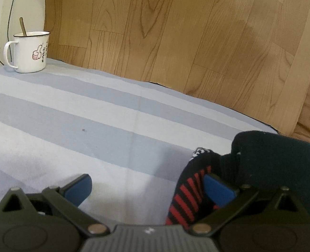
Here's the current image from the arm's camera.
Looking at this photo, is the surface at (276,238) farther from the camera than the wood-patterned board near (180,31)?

No.

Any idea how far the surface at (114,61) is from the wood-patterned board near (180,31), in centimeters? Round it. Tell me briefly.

Estimated: 18 cm.

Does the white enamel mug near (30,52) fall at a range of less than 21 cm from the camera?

No.

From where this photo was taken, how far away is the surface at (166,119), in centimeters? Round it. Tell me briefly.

29 cm.

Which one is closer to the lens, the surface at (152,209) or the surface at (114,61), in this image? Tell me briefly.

The surface at (152,209).

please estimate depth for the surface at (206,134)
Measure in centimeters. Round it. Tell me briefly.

I'd estimate 28 cm.

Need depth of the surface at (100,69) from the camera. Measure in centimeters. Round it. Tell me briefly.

The camera is 41 cm from the surface at (100,69).

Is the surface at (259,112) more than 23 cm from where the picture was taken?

Yes.

